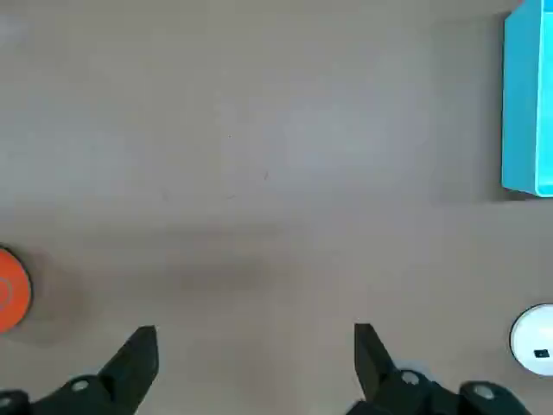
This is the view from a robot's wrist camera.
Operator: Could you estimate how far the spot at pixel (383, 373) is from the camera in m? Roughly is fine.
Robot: It's about 0.10 meters away.
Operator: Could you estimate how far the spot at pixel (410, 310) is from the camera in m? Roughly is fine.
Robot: It's about 0.64 meters away.
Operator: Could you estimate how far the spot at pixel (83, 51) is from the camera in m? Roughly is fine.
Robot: It's about 0.61 meters away.
